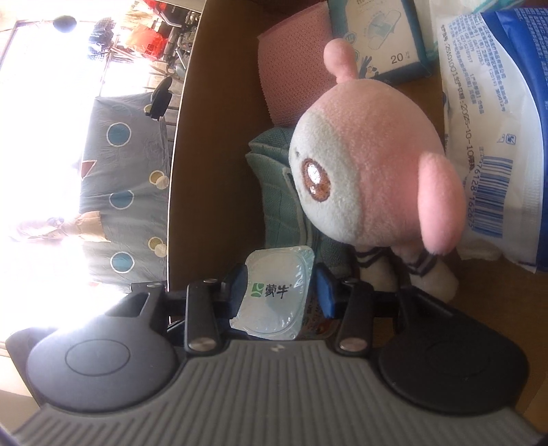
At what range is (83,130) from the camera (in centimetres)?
183.6

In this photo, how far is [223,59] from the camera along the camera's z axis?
204 millimetres

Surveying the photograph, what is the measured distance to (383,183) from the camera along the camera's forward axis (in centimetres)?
8.8

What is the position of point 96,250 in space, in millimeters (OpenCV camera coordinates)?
(-1644, 384, 1868)

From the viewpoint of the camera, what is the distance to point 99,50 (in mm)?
1465

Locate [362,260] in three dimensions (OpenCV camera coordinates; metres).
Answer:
(0.053, 0.032, 0.150)

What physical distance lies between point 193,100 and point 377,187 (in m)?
0.174

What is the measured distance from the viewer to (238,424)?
0.110 ft

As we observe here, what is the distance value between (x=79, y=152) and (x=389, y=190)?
265.0cm

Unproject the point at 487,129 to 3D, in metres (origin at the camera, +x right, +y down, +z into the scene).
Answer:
(0.092, -0.034, 0.079)

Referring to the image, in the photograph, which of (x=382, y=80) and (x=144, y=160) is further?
(x=144, y=160)

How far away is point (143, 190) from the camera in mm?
2070

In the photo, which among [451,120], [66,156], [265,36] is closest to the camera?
[451,120]

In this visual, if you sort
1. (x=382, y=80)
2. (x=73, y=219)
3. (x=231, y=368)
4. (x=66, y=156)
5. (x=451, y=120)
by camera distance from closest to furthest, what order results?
(x=231, y=368) < (x=451, y=120) < (x=382, y=80) < (x=73, y=219) < (x=66, y=156)

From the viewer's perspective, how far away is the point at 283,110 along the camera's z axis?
0.213m

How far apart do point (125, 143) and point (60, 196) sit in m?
0.857

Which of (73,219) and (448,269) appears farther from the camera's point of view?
(73,219)

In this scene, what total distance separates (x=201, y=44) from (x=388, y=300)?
241 millimetres

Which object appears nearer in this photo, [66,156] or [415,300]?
[415,300]

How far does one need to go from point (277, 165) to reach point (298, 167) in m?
0.076

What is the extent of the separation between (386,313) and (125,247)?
7.959 feet

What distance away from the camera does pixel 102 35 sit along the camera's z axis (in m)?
1.379

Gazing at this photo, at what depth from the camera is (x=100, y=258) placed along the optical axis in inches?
74.63
